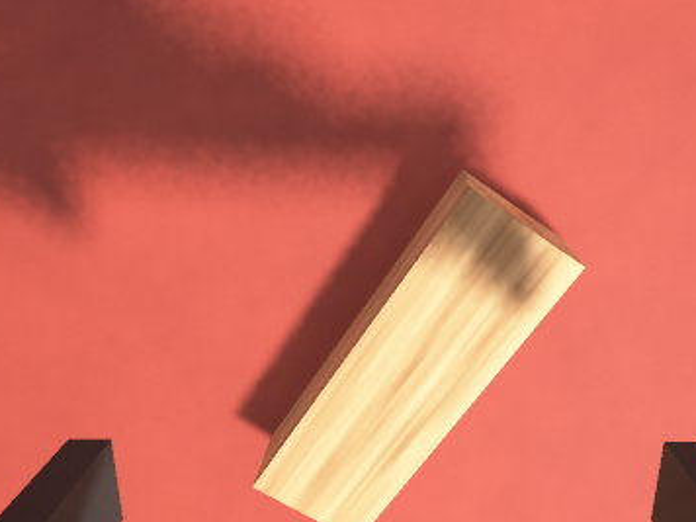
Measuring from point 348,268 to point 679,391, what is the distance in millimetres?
121

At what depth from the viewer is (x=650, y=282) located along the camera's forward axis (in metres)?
0.187

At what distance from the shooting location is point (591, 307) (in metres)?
0.192

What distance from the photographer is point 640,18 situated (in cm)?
16.3

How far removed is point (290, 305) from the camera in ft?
0.665

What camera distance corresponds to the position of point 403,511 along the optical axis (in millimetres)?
226

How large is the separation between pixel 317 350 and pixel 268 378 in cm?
2.0

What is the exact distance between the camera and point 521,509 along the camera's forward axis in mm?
221

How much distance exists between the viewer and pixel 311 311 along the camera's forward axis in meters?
0.203

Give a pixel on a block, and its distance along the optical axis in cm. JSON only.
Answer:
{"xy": [417, 356], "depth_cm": 17.5}

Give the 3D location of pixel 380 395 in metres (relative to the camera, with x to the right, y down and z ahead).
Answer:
(0.010, 0.041, 0.180)

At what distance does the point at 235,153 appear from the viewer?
0.617 ft

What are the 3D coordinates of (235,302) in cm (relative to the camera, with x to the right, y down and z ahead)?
(-3.6, 1.4, 20.4)
